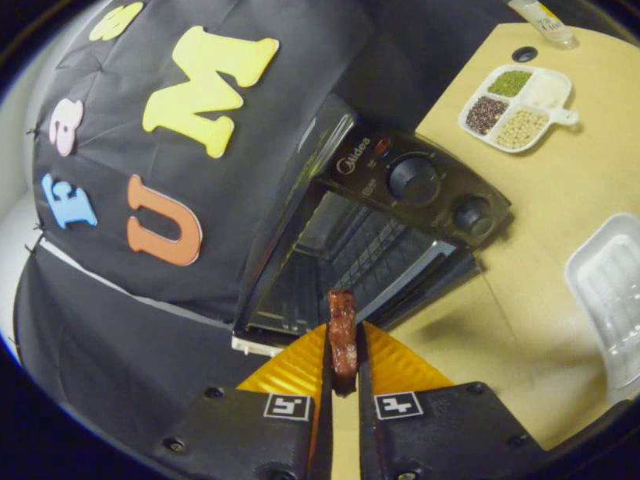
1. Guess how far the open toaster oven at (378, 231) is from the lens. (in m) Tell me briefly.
0.349 metres.
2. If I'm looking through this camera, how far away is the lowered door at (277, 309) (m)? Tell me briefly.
Looks like 0.363 metres.
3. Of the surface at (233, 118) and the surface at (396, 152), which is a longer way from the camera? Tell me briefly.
The surface at (233, 118) is farther.
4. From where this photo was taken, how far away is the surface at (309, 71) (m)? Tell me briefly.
It's about 0.422 metres away.
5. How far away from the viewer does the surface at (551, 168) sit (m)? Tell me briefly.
Roughly 0.166 metres.
